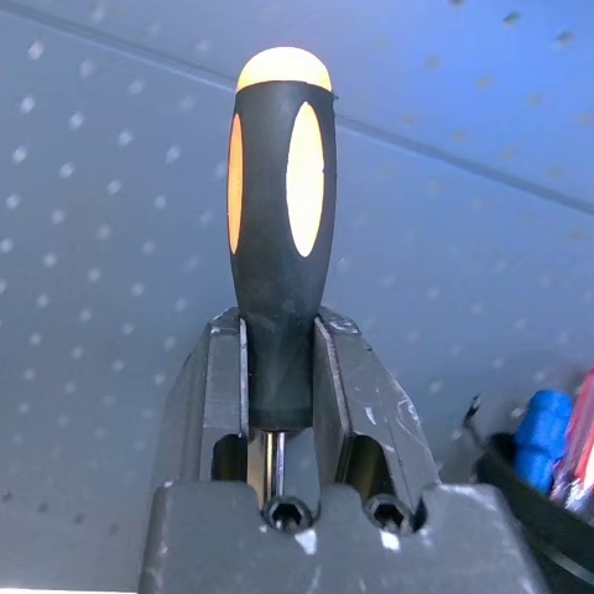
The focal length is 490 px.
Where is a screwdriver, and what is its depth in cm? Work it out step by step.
Position in the image: (282, 149)
Edge pixels: (233, 275), (326, 275)
Apparent size = 326 - 233 = 93 px
Real size ~ 2.2 cm
Distance = focal length * real size / apparent size = 490 * 2.2 / 93 = 11.6 cm
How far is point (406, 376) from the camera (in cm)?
26.5
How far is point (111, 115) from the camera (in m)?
0.228
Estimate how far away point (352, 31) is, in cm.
21.1
